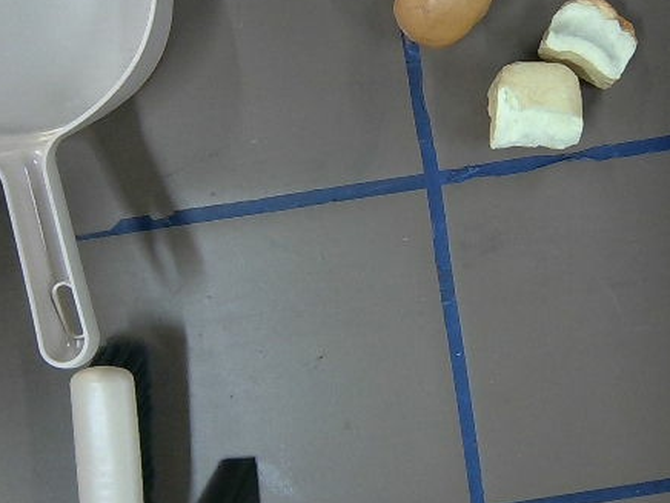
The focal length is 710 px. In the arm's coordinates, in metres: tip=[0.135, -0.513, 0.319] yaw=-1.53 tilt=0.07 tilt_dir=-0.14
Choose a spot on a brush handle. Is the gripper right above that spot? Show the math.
Brush handle: at (102, 391)
Spot straight below the gripper: (431, 277)
Error right in the picture ≈ -0.202 m
Error up in the picture ≈ -0.058 m
Picture right, in the arm's axes = (cos(yaw), sin(yaw)) = (cos(-1.53), sin(-1.53)) = (0.041, -0.999)
Picture up, in the arm's axes = (-sin(yaw), cos(yaw)) = (0.999, 0.041)
Move = error right × picture right + error up × picture up = -0.202 × (0.041, -0.999) + (-0.058) × (0.999, 0.041) = (-0.066, 0.199) m
New position = tip + move = (0.135, -0.513) + (-0.066, 0.199) = (0.069, -0.314) m
Distance to move = √((-0.066)² + 0.199²) = 0.210 m
Lined up (within 0.02 m)? 0.210 ≥ 0.02, so no
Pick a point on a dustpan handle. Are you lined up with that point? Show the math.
Dustpan handle: at (65, 322)
Spot straight below the gripper: (431, 277)
Error right in the picture ≈ -0.209 m
Error up in the picture ≈ -0.010 m
Picture right, in the arm's axes = (cos(yaw), sin(yaw)) = (cos(-1.53), sin(-1.53)) = (0.041, -0.999)
Picture up, in the arm's axes = (-sin(yaw), cos(yaw)) = (0.999, 0.041)
Move = error right × picture right + error up × picture up = -0.209 × (0.041, -0.999) + (-0.010) × (0.999, 0.041) = (-0.019, 0.208) m
New position = tip + move = (0.135, -0.513) + (-0.019, 0.208) = (0.116, -0.305) m
Distance to move = √((-0.019)² + 0.208²) = 0.209 m
Lined up (within 0.02 m)? 0.209 ≥ 0.02, so no
